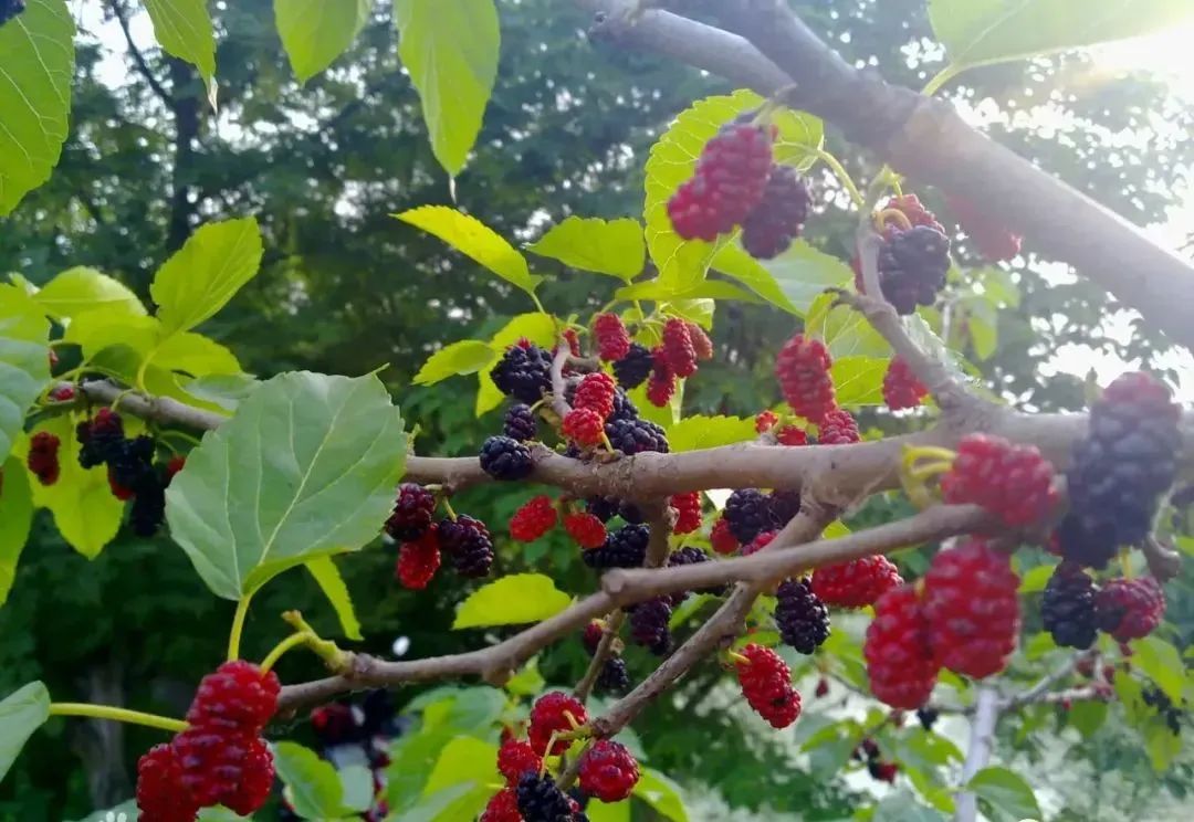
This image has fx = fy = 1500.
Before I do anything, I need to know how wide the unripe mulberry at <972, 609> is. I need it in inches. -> Around 0.5 inches, I'd say.
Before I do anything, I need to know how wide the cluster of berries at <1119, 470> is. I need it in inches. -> Around 0.6 inches, I'd say.
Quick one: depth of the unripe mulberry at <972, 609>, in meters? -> The depth is 0.217 meters.
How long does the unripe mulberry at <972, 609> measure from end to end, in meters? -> 0.020 meters end to end.
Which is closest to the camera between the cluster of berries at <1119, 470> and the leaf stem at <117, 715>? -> the cluster of berries
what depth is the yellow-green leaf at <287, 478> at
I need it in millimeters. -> About 301 millimeters from the camera.
